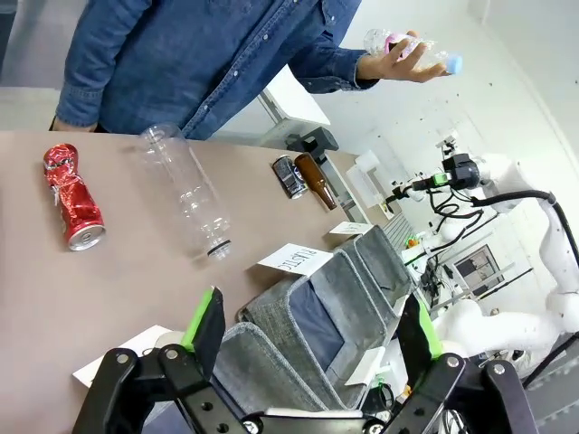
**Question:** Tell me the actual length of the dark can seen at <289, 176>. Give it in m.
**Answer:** 0.114

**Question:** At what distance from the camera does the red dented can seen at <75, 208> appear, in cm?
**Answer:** 32.4

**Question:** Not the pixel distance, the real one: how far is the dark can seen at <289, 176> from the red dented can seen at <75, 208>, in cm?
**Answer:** 58.6

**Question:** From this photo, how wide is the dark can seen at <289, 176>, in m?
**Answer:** 0.058

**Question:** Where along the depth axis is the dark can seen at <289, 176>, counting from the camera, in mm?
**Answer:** 844

